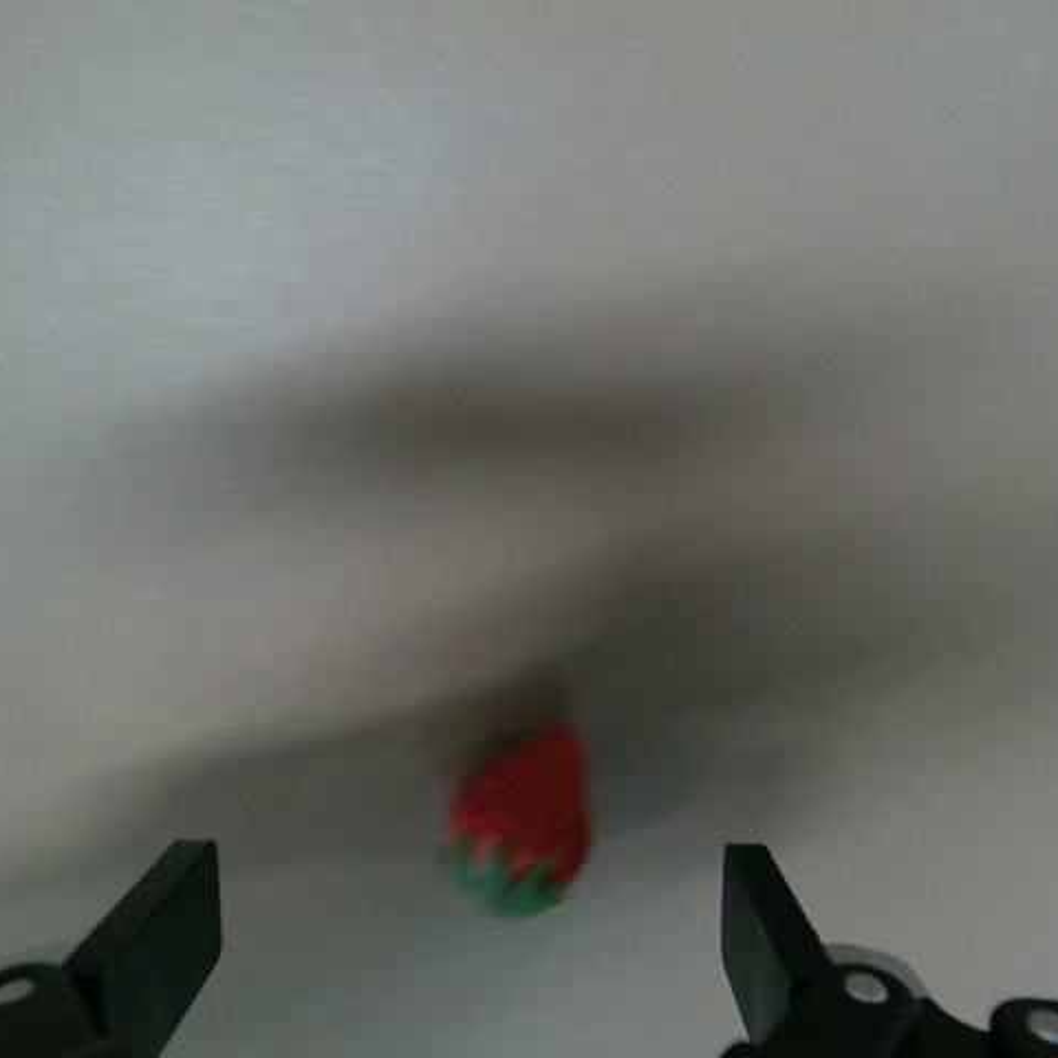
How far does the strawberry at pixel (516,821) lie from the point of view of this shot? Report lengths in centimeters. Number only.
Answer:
16.5
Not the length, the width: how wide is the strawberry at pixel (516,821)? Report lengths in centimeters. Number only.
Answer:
2.9
